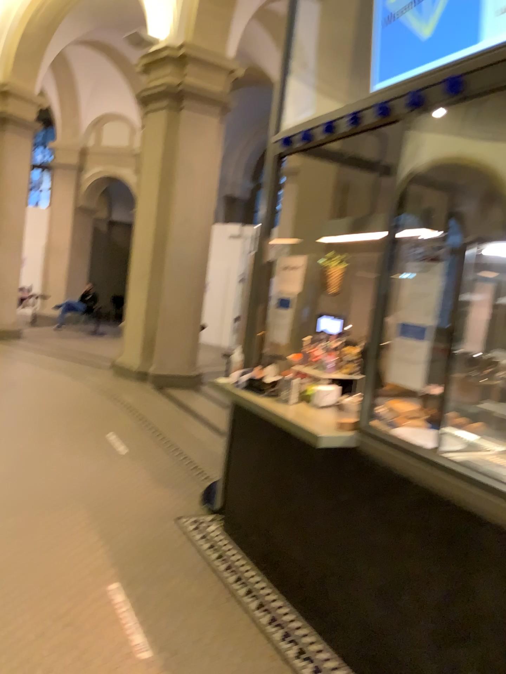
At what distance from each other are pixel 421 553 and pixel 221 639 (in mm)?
1062

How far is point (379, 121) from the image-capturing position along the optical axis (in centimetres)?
250

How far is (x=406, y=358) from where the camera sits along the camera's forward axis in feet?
7.81

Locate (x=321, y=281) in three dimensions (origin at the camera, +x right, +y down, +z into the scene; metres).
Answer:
(0.54, -0.37, 4.37)

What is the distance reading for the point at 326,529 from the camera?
2594 mm

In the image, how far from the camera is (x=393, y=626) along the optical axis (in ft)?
7.15

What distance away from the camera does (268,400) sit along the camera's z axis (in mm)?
3008

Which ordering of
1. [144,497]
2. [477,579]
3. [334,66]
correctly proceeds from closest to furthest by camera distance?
1. [477,579]
2. [144,497]
3. [334,66]

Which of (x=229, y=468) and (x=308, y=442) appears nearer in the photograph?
(x=308, y=442)

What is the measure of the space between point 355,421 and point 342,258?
6.21 ft

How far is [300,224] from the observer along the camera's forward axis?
4516mm

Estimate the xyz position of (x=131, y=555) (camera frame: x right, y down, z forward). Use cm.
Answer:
(-67, 127, 315)

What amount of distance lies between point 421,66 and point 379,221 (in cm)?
106

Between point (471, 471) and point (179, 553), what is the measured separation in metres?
1.94

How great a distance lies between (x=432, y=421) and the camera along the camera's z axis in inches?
121

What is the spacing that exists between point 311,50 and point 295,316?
86.1 inches

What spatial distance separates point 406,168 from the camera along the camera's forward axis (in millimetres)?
2451

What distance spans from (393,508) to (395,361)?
0.60m

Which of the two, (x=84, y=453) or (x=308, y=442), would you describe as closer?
(x=308, y=442)

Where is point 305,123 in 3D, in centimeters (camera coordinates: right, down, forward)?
(29, -112, 304)

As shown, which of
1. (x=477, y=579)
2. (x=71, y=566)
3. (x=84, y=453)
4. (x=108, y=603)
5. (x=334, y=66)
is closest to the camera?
(x=477, y=579)

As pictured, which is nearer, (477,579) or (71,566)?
(477,579)

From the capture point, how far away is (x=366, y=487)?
239 centimetres
